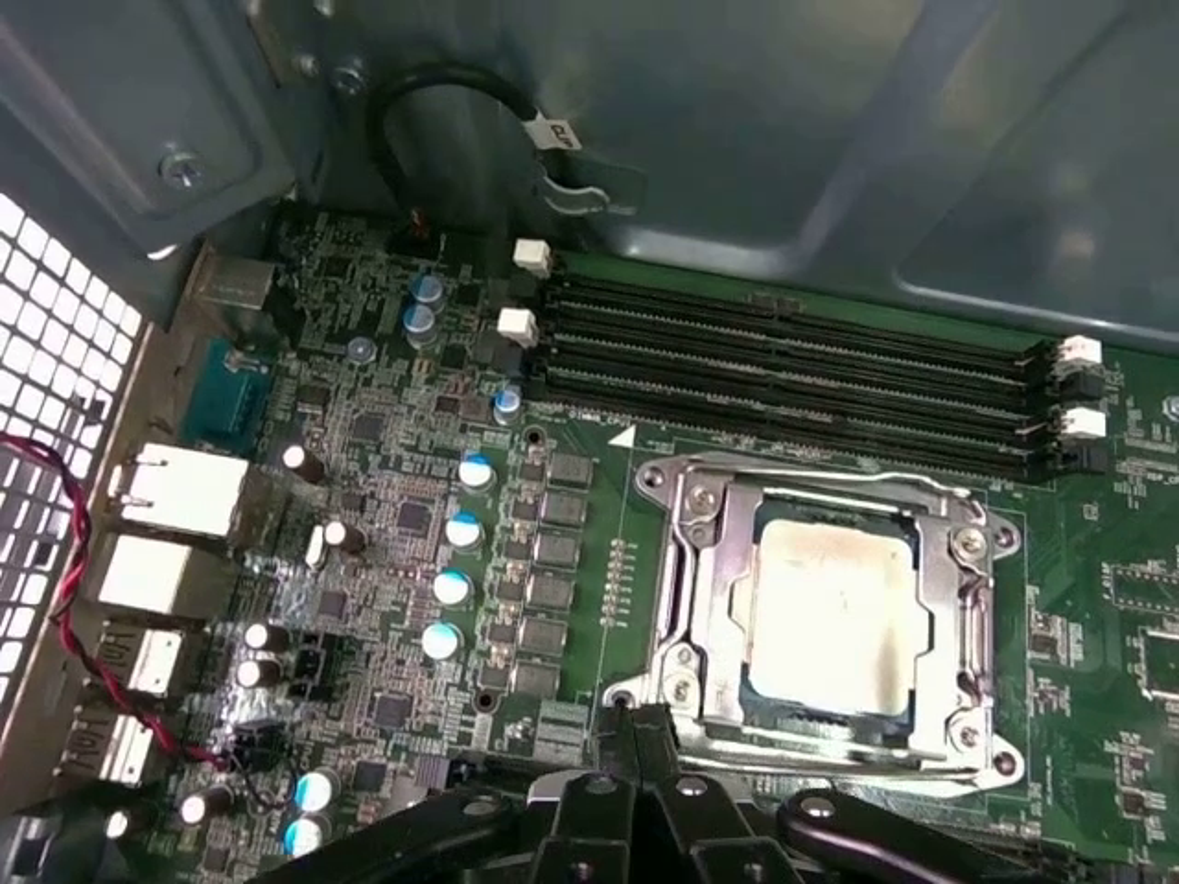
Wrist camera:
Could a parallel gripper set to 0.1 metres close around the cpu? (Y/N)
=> Y.
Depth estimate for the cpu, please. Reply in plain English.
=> The cpu sits about 0.177 metres away.
